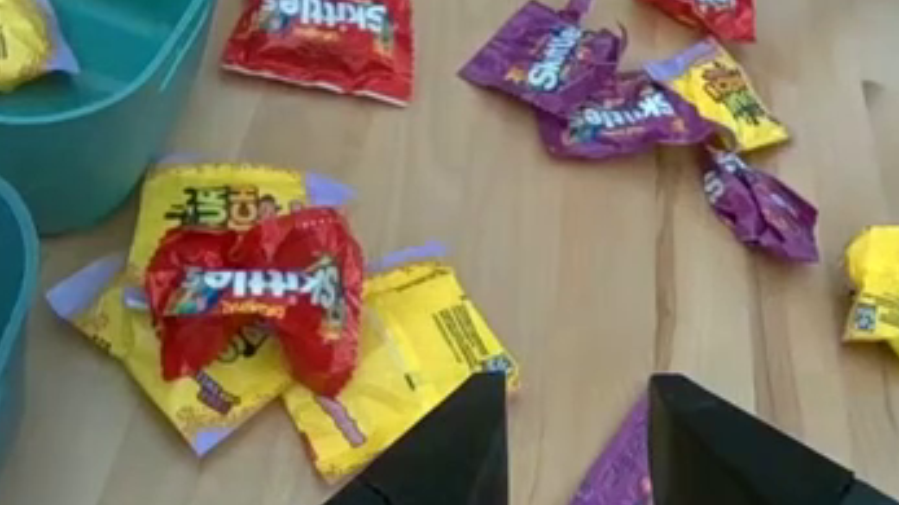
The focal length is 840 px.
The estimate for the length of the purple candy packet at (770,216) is 2.4 inches.
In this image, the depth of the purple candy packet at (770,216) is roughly 15.9 inches.
